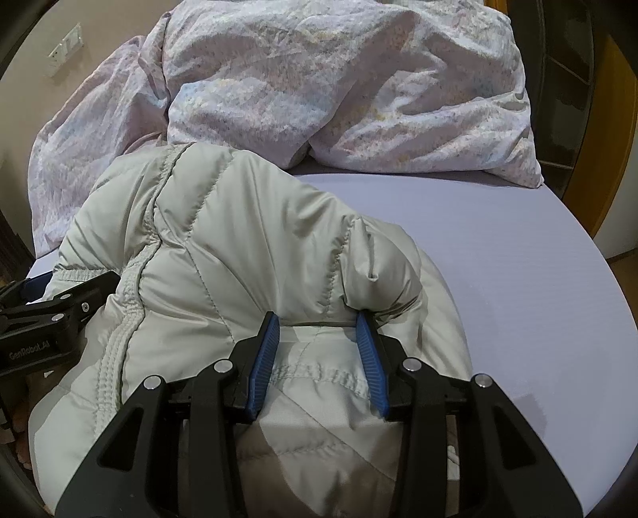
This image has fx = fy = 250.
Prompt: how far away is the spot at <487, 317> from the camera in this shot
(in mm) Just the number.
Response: 152

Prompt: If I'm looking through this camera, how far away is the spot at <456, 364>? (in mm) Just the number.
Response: 92

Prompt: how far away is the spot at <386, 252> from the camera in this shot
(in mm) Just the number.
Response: 102

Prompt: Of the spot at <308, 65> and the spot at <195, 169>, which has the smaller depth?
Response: spot at <195, 169>

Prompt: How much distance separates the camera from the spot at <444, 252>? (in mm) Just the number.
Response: 201

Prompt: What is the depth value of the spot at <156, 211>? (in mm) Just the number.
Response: 115

